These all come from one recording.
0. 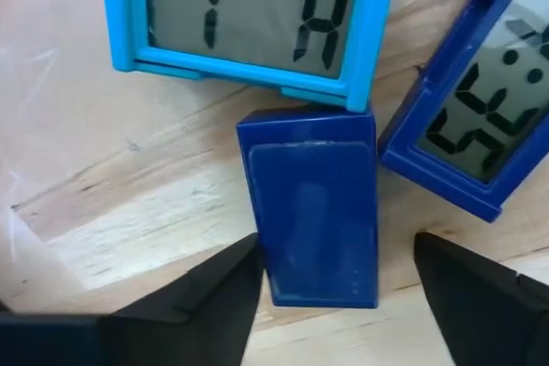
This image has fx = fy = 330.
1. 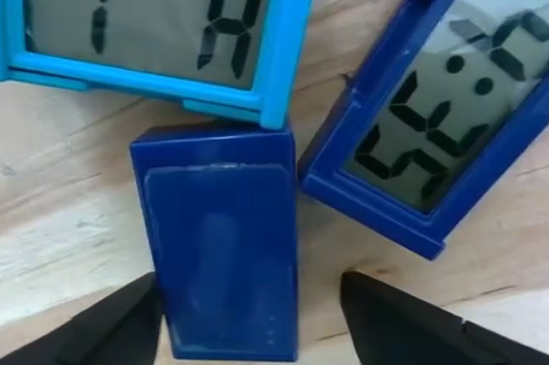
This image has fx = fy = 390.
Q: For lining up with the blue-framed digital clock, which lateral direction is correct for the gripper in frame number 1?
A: right
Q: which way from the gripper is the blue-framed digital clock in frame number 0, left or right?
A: right
